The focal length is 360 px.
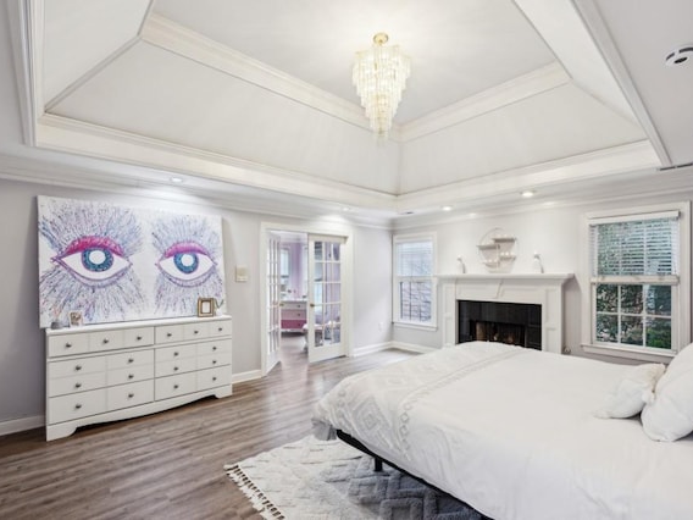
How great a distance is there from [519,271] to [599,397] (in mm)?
3086

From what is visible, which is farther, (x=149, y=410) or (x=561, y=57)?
(x=149, y=410)

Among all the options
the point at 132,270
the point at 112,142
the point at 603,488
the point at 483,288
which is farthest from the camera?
the point at 483,288

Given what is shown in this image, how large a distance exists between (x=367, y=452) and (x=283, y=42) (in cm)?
313

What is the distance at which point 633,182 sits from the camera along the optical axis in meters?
3.85

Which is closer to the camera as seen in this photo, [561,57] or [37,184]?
[561,57]

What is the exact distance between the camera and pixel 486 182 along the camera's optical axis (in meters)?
4.59

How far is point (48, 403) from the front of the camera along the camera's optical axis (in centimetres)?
312

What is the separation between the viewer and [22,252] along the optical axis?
3389 mm

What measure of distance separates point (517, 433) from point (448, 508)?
0.86 metres

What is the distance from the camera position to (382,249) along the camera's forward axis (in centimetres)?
649

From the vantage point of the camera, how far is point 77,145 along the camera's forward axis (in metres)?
3.09

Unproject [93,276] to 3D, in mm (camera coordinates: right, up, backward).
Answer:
(-2462, -160, -3633)

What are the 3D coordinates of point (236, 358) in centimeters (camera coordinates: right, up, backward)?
(-139, -124, -466)

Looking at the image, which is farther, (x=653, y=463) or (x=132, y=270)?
(x=132, y=270)

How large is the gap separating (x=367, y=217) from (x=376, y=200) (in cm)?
75

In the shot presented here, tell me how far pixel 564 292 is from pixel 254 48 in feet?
14.2

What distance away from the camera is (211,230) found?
14.5 feet

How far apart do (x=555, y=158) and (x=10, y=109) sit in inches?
185

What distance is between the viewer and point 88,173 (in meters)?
3.61

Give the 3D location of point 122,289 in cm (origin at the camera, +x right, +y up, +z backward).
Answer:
(-228, -30, -379)

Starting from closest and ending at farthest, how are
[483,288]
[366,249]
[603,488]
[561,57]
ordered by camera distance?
[603,488]
[561,57]
[483,288]
[366,249]

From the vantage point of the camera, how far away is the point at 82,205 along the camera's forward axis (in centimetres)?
361
